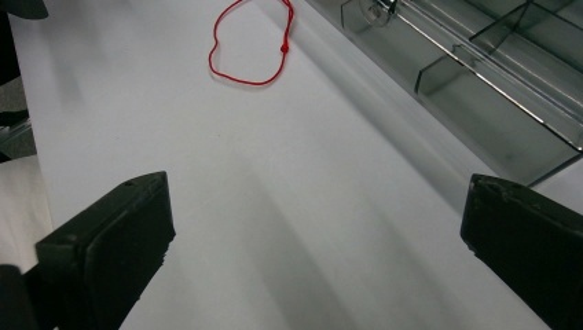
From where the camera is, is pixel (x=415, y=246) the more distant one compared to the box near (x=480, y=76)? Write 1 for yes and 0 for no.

0

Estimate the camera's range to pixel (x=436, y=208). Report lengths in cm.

approximately 13.0 cm

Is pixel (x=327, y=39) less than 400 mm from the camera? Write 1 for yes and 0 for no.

1

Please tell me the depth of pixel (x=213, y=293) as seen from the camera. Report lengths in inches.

approximately 5.2 in

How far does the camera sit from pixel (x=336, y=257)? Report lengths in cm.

approximately 13.0 cm

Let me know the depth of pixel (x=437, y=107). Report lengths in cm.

approximately 14.9 cm

